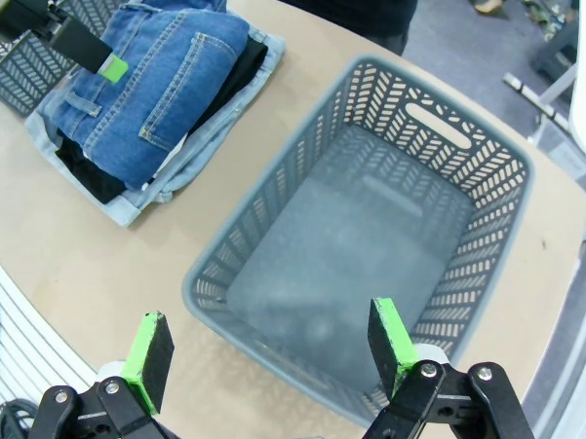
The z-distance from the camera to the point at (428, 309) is 374mm.
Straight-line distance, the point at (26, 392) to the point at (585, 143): 977mm.
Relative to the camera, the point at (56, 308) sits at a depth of 374mm.
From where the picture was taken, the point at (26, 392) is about 336mm away.
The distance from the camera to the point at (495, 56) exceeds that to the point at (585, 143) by 1170mm.
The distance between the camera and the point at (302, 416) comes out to 352mm.
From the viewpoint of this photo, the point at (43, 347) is 356mm away.
